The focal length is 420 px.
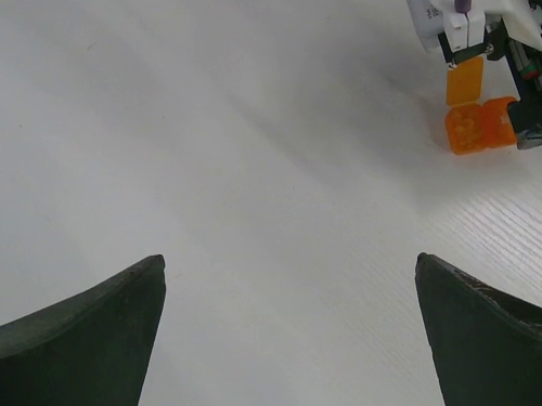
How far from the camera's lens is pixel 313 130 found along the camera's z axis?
388 mm

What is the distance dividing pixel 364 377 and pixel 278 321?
86mm

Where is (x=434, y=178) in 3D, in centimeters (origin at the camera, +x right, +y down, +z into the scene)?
(14.3, -2.2, 36.2)

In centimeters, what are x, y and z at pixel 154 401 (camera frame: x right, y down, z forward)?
(-10.1, 17.3, 36.8)

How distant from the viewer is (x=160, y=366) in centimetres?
37.3

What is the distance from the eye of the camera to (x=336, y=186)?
0.375m

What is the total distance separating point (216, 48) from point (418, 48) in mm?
193

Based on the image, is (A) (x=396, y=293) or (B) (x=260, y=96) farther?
(B) (x=260, y=96)

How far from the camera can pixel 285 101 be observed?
1.305ft

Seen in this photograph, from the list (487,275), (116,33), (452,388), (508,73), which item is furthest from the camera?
(116,33)

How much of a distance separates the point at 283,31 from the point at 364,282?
0.248 metres

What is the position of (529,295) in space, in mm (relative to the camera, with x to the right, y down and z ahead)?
(213, 76, 332)

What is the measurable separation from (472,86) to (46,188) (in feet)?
1.313

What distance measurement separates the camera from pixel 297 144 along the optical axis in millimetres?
388

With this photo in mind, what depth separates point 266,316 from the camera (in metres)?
0.365

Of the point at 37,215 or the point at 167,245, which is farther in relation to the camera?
the point at 37,215

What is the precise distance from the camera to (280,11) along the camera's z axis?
0.415 m

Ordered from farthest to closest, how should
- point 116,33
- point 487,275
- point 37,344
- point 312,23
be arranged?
point 116,33 → point 312,23 → point 487,275 → point 37,344

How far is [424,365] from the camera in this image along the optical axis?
0.336 metres

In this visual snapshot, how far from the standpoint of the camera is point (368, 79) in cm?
38.8

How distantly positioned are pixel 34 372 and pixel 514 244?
360 millimetres

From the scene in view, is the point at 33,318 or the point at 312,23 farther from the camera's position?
the point at 312,23

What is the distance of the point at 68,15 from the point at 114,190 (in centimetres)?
19.8
